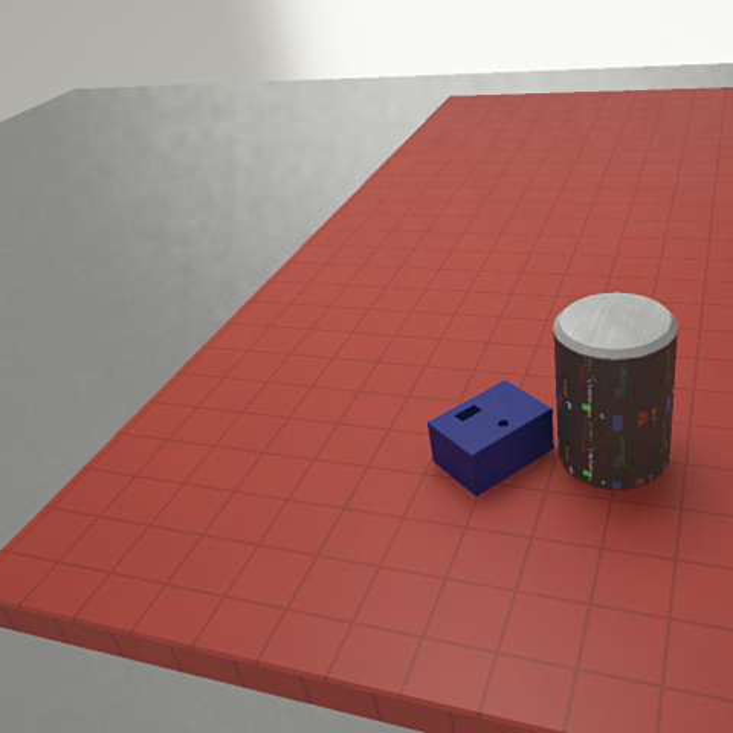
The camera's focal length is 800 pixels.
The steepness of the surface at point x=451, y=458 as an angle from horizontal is 90°.
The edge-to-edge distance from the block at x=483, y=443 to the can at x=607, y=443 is 0.4 centimetres.
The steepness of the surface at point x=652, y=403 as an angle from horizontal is 90°.
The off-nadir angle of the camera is 57°.
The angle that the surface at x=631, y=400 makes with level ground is 90°.
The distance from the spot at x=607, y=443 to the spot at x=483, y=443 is 7.9 centimetres.
